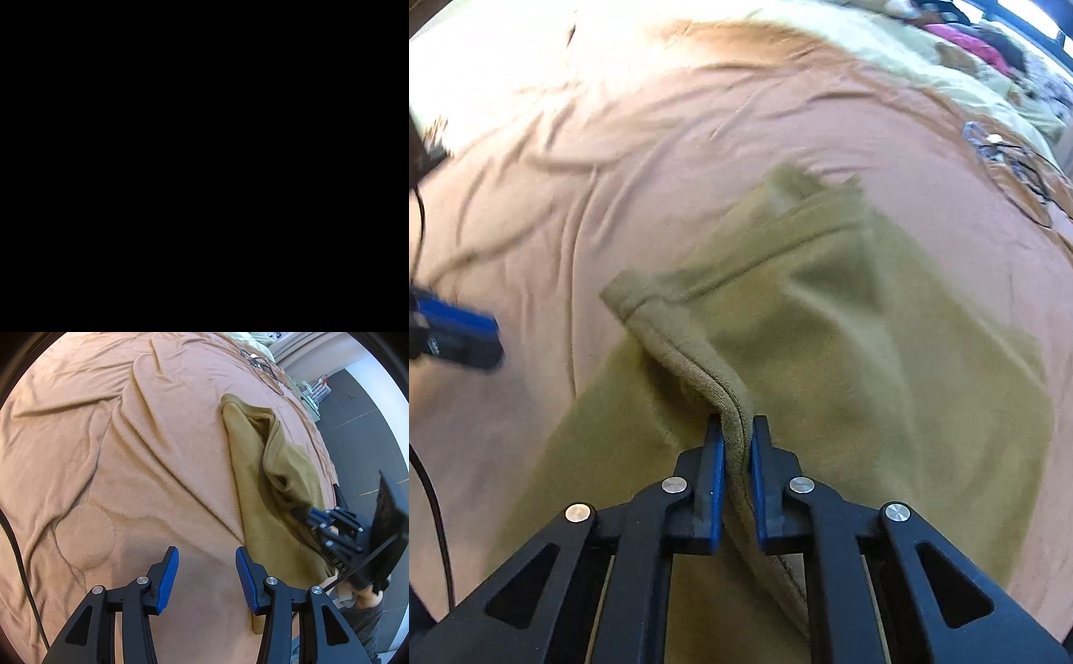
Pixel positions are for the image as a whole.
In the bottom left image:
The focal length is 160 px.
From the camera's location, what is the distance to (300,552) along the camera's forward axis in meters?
0.19

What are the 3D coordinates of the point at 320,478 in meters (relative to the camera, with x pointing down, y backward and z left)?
(-0.093, -0.381, -0.352)

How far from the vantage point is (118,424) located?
12.3 centimetres

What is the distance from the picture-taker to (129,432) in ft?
0.42

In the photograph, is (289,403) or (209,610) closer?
(209,610)

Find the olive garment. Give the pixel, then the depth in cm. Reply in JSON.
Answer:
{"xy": [258, 490], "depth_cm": 17.7}

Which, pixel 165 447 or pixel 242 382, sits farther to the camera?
pixel 242 382

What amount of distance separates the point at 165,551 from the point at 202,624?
8.2cm

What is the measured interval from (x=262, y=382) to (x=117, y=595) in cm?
62.6

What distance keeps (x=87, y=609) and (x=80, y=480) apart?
9.7 centimetres

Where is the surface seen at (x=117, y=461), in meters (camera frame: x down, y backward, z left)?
(-0.042, -0.118, 0.077)

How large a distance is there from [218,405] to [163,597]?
0.857 feet

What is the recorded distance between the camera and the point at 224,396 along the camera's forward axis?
0.645 ft

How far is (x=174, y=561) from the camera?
100 millimetres

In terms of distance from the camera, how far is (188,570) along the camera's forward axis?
5.15 inches

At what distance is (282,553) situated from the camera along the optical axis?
0.18 metres

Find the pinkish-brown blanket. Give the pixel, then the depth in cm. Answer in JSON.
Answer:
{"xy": [115, 460], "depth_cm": 11.7}

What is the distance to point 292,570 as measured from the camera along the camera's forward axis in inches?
7.20

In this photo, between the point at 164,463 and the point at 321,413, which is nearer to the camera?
the point at 164,463
